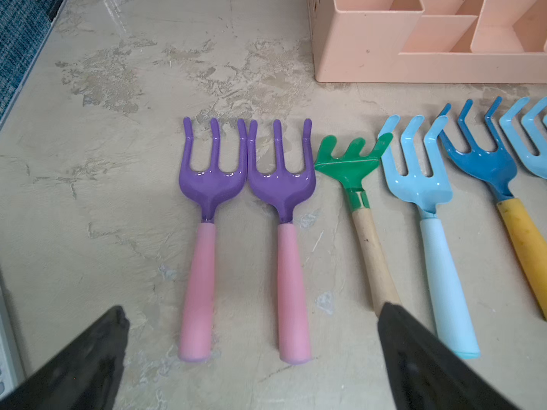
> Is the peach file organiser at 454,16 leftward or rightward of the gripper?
Easy: right.
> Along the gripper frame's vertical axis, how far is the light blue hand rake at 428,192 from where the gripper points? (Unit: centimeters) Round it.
It's 5 centimeters down in the gripper's frame.
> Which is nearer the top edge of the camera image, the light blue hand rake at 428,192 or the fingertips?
The light blue hand rake at 428,192 is closer to the top edge than the fingertips.
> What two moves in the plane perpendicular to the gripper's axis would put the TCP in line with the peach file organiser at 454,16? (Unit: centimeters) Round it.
You'd move 21 centimeters to the right and 10 centimeters up.
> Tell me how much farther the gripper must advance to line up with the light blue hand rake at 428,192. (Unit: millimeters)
166 millimeters along the approach axis.
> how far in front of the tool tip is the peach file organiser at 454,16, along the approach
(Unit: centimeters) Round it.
About 25 centimeters, forward only.
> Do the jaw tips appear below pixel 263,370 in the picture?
No.
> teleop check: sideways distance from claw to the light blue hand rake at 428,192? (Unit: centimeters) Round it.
Maybe 17 centimeters to the right.
